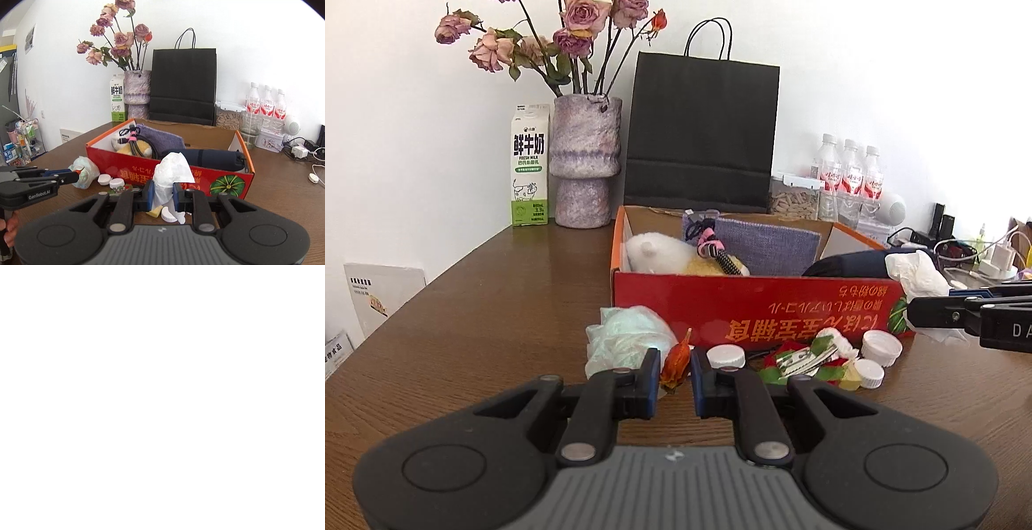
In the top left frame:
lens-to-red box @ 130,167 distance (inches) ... 10.7
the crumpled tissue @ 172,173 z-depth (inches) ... 5.4
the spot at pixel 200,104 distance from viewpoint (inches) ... 20.6
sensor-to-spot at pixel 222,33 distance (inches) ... 18.3
